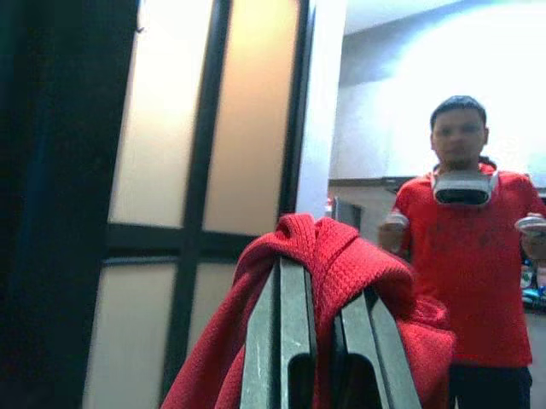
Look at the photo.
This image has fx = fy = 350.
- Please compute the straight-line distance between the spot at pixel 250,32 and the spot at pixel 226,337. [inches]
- Roughly 39.1 in
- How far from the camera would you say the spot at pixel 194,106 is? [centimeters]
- Roughly 85.3 cm
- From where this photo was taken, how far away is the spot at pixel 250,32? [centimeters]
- Roughly 95.6 cm
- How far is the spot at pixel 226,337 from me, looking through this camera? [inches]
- Roughly 4.1 in
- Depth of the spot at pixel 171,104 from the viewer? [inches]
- Roughly 31.8 in
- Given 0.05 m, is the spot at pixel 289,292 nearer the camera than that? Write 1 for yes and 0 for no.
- 0
